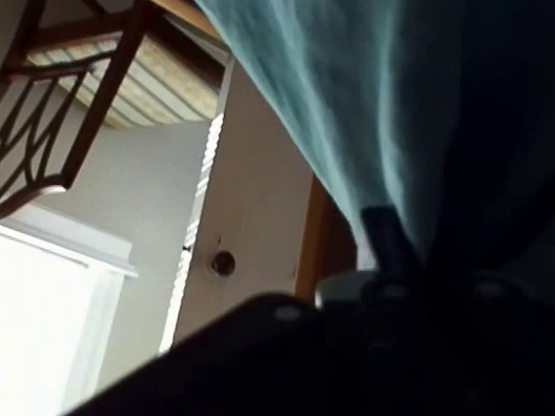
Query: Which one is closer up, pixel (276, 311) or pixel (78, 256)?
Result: pixel (276, 311)
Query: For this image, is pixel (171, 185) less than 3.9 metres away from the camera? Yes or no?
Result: yes
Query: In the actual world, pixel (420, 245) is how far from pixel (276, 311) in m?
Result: 0.04
